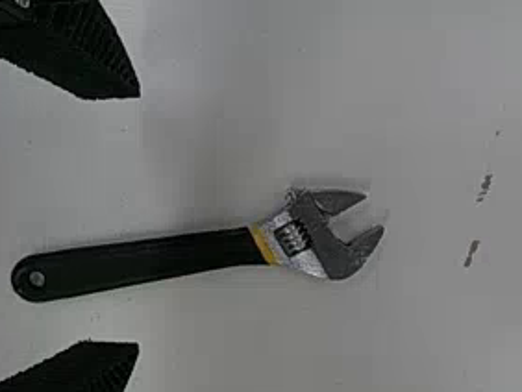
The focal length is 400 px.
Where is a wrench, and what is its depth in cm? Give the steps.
Location: (291, 241)
Edges: (32, 255), (384, 229)
Size in pixels = √((384 - 32)² + (255 - 229)²) = 353 px
True size ≈ 18.2 cm
Distance from the camera = focal length × true size / size in pixels = 400 × 18.2 / 353 = 20.6 cm
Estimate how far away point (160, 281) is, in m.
0.216
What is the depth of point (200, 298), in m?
0.219
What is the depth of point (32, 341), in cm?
21.7
